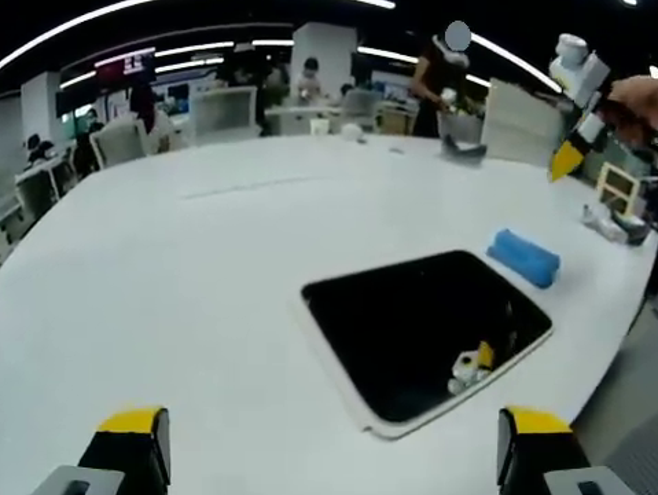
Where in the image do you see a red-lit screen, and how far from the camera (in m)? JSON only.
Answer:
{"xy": [128, 69], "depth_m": 1.869}

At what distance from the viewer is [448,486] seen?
11.7 cm

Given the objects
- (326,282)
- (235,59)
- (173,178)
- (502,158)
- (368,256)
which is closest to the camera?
(326,282)

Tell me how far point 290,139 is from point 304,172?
0.498 metres

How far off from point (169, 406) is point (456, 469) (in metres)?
0.194

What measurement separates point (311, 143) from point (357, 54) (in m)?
3.526

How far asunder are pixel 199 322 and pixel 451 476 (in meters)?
0.227

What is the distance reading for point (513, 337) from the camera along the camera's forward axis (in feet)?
0.719

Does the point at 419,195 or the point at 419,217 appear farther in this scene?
the point at 419,195

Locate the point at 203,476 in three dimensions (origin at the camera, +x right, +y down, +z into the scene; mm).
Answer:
(-73, 129, 117)

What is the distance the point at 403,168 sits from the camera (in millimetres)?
730

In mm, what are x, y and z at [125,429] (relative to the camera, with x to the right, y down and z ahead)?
(-75, 64, 71)

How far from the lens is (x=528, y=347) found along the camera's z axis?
0.682 feet

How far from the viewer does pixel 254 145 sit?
37.68 inches

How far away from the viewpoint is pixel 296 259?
32.2 cm

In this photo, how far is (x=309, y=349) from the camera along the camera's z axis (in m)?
0.211

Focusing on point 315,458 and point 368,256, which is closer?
point 315,458

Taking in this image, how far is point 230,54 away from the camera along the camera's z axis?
1939 mm
